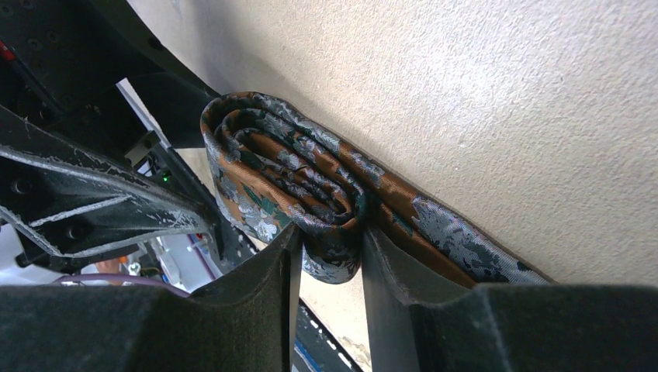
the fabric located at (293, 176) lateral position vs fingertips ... 0.016m to the left
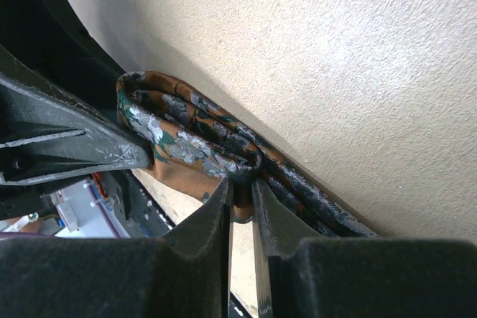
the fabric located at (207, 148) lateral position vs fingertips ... 0.016m to the left
